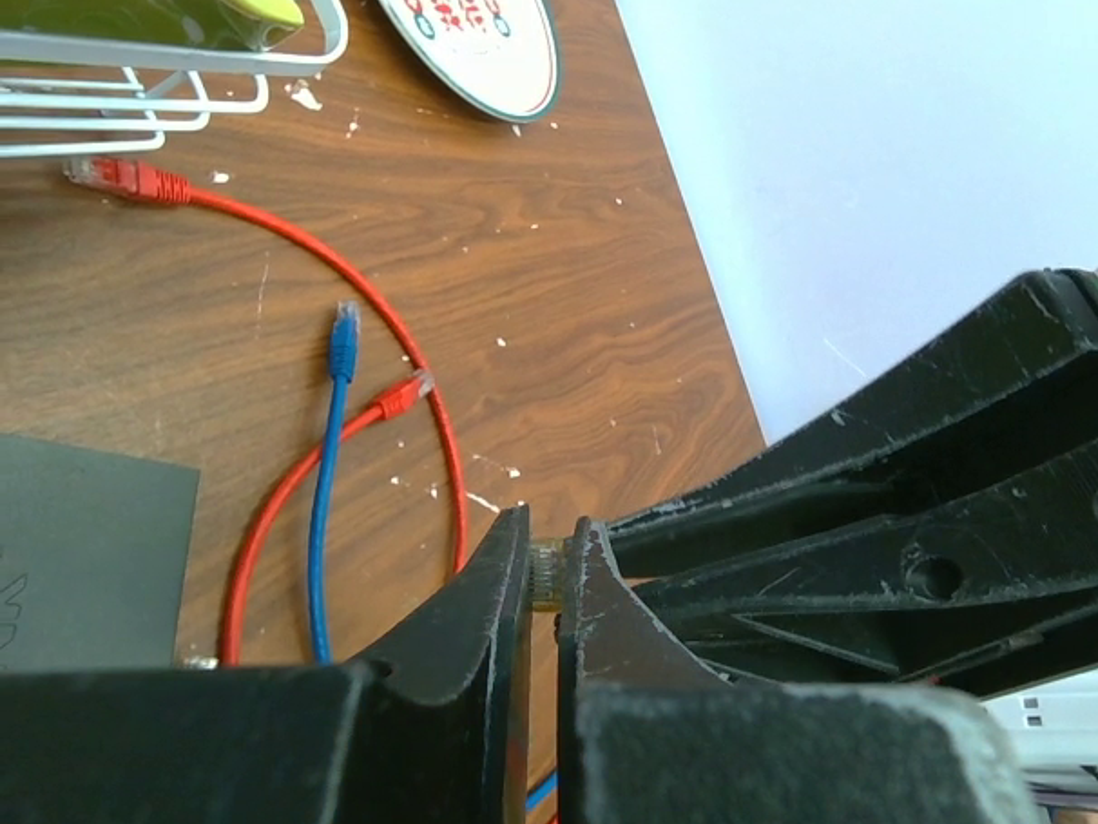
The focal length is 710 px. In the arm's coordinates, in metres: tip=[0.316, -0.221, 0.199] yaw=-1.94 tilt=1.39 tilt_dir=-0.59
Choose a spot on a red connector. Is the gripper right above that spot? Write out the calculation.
Red connector: pixel (122, 178)
Where the gripper would land: (192, 611)
Gap right in the picture ~ -0.060 m
Gap up in the picture ~ 0.154 m
Picture right, in the arm's axes = (cos(yaw), sin(yaw)) = (cos(-1.94), sin(-1.94)) = (-0.361, -0.933)
Picture up, in the arm's axes = (-sin(yaw), cos(yaw)) = (0.933, -0.361)
Move = gap right * picture right + gap up * picture up = -0.060 * (-0.361, -0.933) + 0.154 * (0.933, -0.361) = (0.165, 0.000) m
Goal = tip + move = (0.316, -0.221) + (0.165, 0.000) = (0.481, -0.221) m
Distance to move = sqrt(0.165**2 + 0.000**2) = 0.165 m
Lined up (within 0.02 m)? 0.165 >= 0.02, so no
